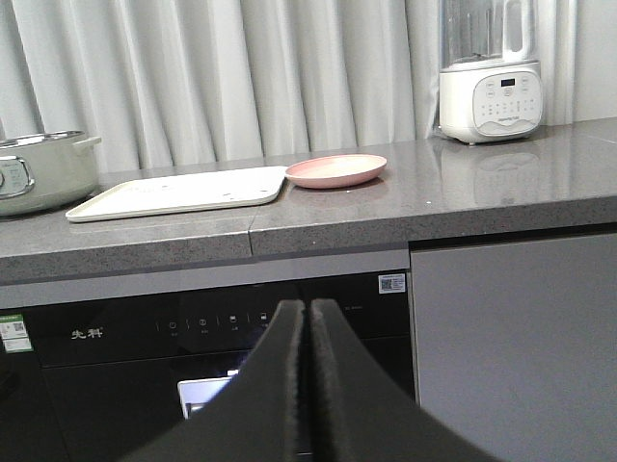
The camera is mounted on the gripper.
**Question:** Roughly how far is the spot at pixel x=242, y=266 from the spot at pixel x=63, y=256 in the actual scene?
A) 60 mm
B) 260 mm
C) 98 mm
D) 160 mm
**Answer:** B) 260 mm

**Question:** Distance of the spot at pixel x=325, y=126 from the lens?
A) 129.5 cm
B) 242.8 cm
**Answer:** A) 129.5 cm

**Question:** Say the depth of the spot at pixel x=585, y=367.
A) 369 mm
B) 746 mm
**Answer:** B) 746 mm

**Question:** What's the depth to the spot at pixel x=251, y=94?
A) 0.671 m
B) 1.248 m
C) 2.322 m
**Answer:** B) 1.248 m

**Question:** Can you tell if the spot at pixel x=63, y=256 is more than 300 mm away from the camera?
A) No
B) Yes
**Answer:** B) Yes

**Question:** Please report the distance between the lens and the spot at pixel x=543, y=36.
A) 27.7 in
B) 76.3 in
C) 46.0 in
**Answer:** C) 46.0 in

